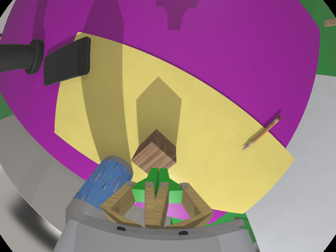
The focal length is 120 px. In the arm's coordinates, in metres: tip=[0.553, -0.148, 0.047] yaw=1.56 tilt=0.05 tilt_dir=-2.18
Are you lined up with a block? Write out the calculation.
Block: at (155, 152)
Where the gripper would land: (165, 136)
Gap right in the picture ≈ -0.010 m
Gap up in the picture ≈ -0.002 m
Picture right, in the arm's axes = (cos(yaw), sin(yaw)) = (cos(1.56), sin(1.56)) = (0.011, 1.000)
Picture up, in the arm's axes = (-sin(yaw), cos(yaw)) = (-1.000, 0.011)
Move = gap right × picture right + gap up × picture up = -0.010 × (0.011, 1.000) + (-0.002) × (-1.000, 0.011) = (0.002, -0.010) m
Target = tip + move = (0.553, -0.148) + (0.002, -0.010) = (0.555, -0.158) m
Length of the move = √(0.002² + (-0.010)²) = 0.010 m
Lined up (within 0.02 m)? 0.010 < 0.02, so yes
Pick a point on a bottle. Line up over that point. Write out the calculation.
Bottle: at (99, 188)
Where the gripper would land: (165, 136)
Gap right in the picture ≈ -0.085 m
Gap up in the picture ≈ -0.043 m
Picture right, in the arm's axes = (cos(yaw), sin(yaw)) = (cos(1.56), sin(1.56)) = (0.011, 1.000)
Picture up, in the arm's axes = (-sin(yaw), cos(yaw)) = (-1.000, 0.011)
Move = gap right × picture right + gap up × picture up = -0.085 × (0.011, 1.000) + (-0.043) × (-1.000, 0.011) = (0.042, -0.085) m
Target = tip + move = (0.553, -0.148) + (0.042, -0.085) = (0.595, -0.233) m
Length of the move = √(0.042² + (-0.085)²) = 0.095 m
Lined up already (within 0.02 m)? 0.095 ≥ 0.02, so no
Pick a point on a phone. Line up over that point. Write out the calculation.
Phone: at (68, 62)
Where the gripper would land: (165, 136)
Gap right in the picture ≈ -0.172 m
Gap up in the picture ≈ 0.139 m
Picture right, in the arm's axes = (cos(yaw), sin(yaw)) = (cos(1.56), sin(1.56)) = (0.011, 1.000)
Picture up, in the arm's axes = (-sin(yaw), cos(yaw)) = (-1.000, 0.011)
Move = gap right × picture right + gap up × picture up = -0.172 × (0.011, 1.000) + 0.139 × (-1.000, 0.011) = (-0.141, -0.170) m
Target = tip + move = (0.553, -0.148) + (-0.141, -0.170) = (0.412, -0.318) m
Length of the move = √((-0.141)² + (-0.170)²) = 0.221 m
Lined up already (within 0.02 m)? 0.221 ≥ 0.02, so no
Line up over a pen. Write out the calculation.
Pen: at (262, 132)
Where the gripper would land: (165, 136)
Gap right in the picture ≈ 0.172 m
Gap up in the picture ≈ 0.010 m
Picture right, in the arm's axes = (cos(yaw), sin(yaw)) = (cos(1.56), sin(1.56)) = (0.011, 1.000)
Picture up, in the arm's axes = (-sin(yaw), cos(yaw)) = (-1.000, 0.011)
Move = gap right × picture right + gap up × picture up = 0.172 × (0.011, 1.000) + 0.010 × (-1.000, 0.011) = (-0.008, 0.172) m
Target = tip + move = (0.553, -0.148) + (-0.008, 0.172) = (0.545, 0.024) m
Length of the move = √((-0.008)² + 0.172²) = 0.172 m
Lined up already (within 0.02 m)? 0.172 ≥ 0.02, so no
